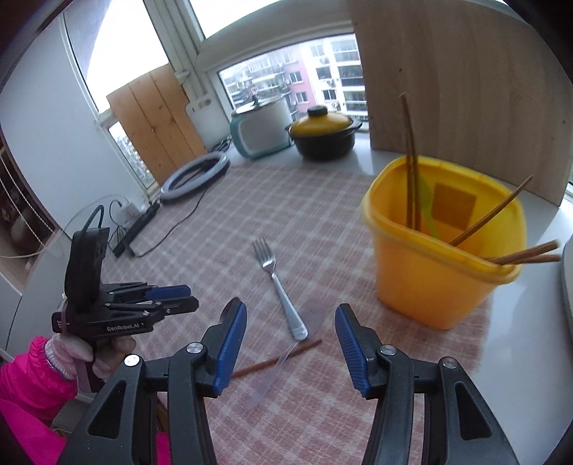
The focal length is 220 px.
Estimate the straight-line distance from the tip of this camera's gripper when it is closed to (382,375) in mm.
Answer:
73

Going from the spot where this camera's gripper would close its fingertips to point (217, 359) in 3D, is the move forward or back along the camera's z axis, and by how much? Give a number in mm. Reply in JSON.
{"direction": "back", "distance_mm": 57}

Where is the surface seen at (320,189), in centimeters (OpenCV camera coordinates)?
(6.3, -11.7, 41.8)

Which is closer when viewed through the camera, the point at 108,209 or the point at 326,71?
the point at 326,71

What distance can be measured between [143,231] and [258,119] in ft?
1.498

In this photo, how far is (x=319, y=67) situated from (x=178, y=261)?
65.3 cm

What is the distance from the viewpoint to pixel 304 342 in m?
0.241

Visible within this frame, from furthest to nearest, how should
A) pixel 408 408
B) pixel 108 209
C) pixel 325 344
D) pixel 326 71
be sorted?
pixel 108 209 → pixel 326 71 → pixel 325 344 → pixel 408 408

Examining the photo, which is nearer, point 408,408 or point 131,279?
point 408,408

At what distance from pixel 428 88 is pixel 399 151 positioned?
0.595 feet

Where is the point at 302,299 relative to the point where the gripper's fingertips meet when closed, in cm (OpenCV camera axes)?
(1.7, 2.9, 15.1)

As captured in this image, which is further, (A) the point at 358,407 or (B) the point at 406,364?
(A) the point at 358,407

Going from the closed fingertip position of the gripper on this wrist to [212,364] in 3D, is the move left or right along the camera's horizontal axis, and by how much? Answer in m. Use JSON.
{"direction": "left", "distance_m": 0.029}

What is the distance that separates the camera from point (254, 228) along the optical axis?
0.399m

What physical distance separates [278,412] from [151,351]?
0.235 metres

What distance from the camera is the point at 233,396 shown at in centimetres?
21.6

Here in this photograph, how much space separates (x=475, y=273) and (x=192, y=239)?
46.7 centimetres

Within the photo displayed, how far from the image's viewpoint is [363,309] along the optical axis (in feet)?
0.807

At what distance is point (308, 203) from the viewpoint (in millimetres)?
400

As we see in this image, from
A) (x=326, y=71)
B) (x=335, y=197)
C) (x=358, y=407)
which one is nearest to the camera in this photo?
(x=358, y=407)

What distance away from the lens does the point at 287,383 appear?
214 millimetres

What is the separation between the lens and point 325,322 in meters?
0.251

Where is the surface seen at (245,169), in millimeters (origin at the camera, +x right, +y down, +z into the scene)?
(-118, -222, 576)

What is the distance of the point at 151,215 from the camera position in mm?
574

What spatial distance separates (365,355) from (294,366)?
179 mm

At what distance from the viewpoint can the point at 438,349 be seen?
182 mm

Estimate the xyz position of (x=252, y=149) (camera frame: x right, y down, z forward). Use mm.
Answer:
(-101, -282, 571)
